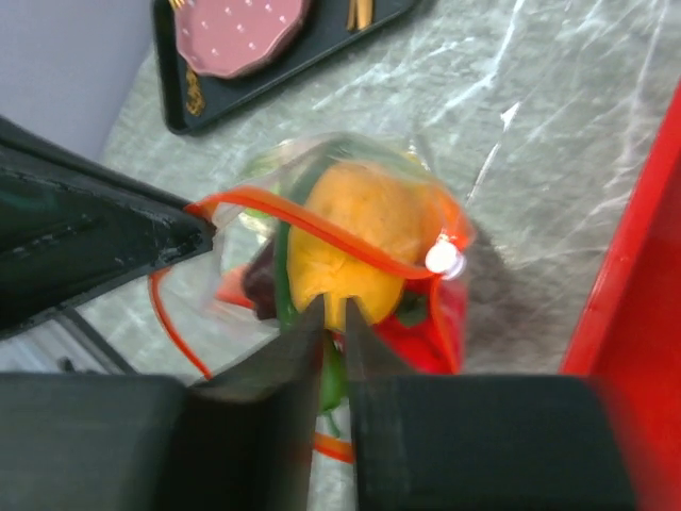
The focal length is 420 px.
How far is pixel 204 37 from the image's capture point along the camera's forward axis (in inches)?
20.17

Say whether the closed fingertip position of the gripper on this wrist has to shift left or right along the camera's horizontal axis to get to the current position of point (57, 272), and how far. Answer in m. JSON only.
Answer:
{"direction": "left", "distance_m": 0.090}

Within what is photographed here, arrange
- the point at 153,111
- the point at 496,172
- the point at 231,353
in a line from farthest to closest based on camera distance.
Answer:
the point at 153,111
the point at 231,353
the point at 496,172

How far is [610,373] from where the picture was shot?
289 millimetres

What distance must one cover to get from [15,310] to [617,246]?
283 mm

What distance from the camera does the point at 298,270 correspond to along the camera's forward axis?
0.604ft

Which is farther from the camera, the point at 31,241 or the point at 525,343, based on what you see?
the point at 525,343

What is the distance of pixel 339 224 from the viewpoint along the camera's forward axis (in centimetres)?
17.9

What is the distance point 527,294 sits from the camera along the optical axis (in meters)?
0.33

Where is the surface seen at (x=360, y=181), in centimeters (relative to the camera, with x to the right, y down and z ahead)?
(0.5, -3.3, 19.4)

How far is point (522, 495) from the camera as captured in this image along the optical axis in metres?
0.03

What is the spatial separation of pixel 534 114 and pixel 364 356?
32.4cm

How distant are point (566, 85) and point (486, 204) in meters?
0.11

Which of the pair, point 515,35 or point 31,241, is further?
point 515,35

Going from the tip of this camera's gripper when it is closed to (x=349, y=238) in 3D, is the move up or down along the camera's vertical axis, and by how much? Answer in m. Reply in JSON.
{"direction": "up", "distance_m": 0.024}

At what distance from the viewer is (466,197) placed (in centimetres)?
35.7

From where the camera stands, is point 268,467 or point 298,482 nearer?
point 268,467

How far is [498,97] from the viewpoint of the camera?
35.8cm

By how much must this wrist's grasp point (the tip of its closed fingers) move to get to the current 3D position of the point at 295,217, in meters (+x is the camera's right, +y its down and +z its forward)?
(-0.016, -0.032, 0.014)

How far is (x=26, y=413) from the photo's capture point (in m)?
0.03

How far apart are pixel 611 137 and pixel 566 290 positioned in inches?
4.77

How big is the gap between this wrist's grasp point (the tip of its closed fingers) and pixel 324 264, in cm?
3.4

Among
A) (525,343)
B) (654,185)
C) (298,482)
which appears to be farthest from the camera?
(525,343)

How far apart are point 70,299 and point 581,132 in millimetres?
351

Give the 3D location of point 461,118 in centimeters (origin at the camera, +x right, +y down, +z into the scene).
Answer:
(10.0, -11.9, 36.9)

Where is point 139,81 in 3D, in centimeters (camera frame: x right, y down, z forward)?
(-29.2, -24.0, 57.9)

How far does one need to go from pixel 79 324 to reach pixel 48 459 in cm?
63.7
